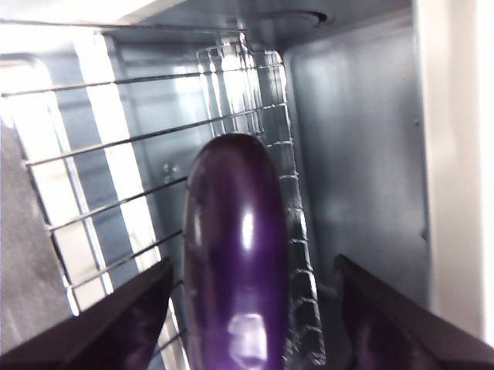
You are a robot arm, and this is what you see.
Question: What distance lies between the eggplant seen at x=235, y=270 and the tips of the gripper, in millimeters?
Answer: 12 mm

